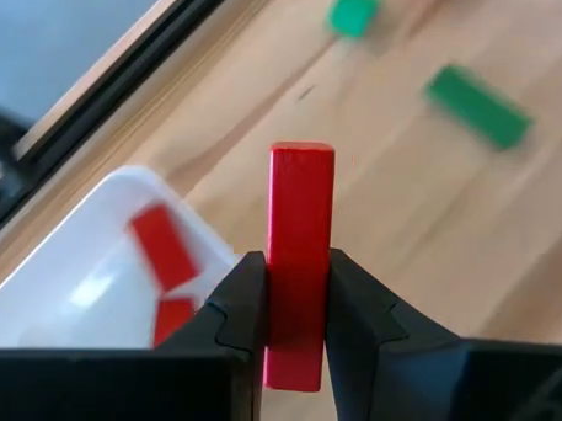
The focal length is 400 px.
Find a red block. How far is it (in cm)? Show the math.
Position in the image: (300, 160)
Opposite edges: (293, 389), (303, 143)
Apparent size = √((303 − 293)² + (389 − 143)²) = 246 px
True size ≈ 5.8 cm
Depth = focal length × true size / apparent size = 400 × 5.8 / 246 = 9.4 cm
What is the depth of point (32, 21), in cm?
133.7
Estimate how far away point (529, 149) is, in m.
0.30
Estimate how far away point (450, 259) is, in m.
0.29
